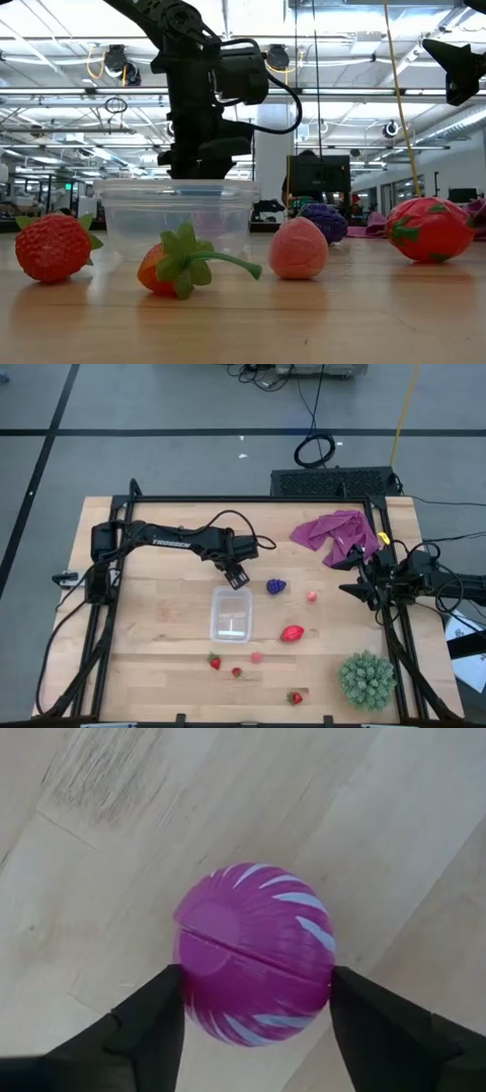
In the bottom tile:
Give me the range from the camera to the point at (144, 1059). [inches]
2.4 inches or so.
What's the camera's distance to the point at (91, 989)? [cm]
Close to 14.4 centimetres.
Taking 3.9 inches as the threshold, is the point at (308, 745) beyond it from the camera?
Yes
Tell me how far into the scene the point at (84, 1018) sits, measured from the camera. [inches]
5.7 inches from the camera.
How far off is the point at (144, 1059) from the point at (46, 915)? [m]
It's about 0.103 metres.
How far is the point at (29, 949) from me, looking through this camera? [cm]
It's roughly 14.4 centimetres from the lens.
